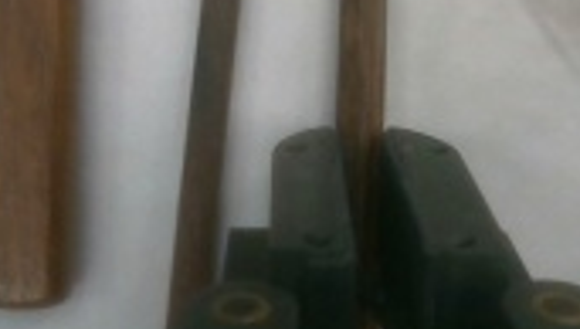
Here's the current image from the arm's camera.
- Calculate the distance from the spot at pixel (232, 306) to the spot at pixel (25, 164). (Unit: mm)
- 48 mm
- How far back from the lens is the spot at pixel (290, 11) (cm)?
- 11.1 cm
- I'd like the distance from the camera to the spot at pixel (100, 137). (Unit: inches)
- 4.4 in
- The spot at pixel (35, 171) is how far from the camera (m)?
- 0.102 m
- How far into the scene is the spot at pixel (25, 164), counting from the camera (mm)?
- 102 mm
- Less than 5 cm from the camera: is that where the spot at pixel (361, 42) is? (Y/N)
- N
